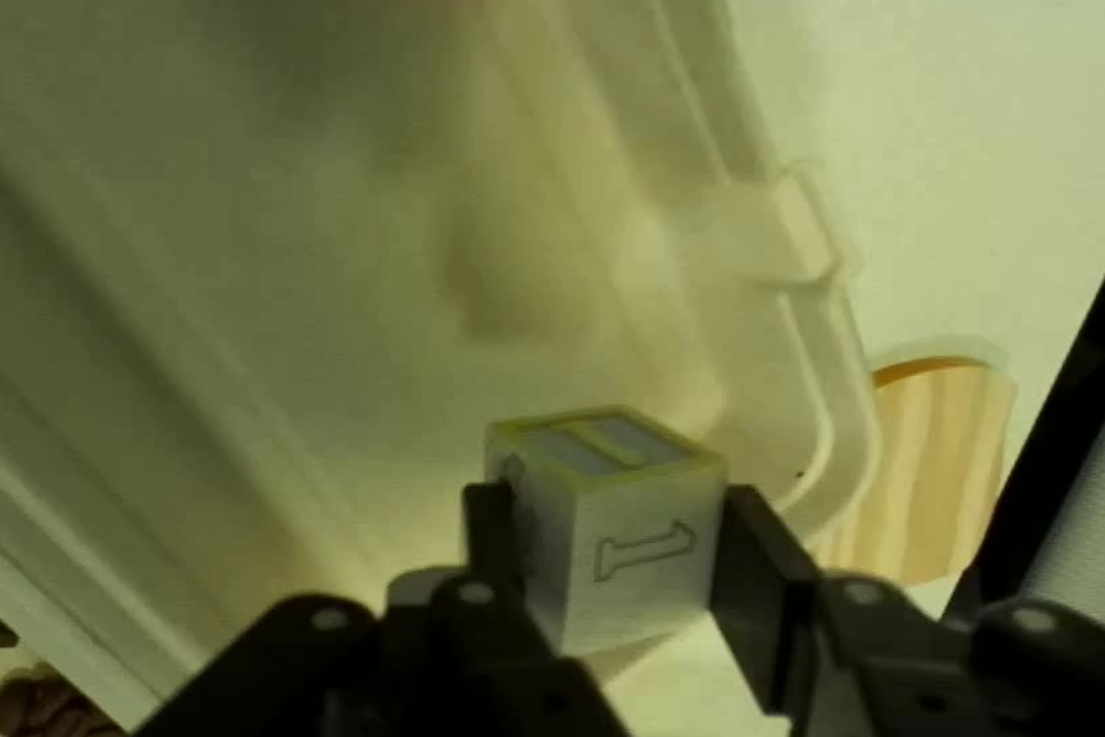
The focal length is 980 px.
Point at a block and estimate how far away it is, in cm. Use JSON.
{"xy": [615, 480], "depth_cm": 15.4}
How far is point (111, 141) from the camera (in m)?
0.164
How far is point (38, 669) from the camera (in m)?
0.205
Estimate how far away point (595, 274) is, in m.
0.208
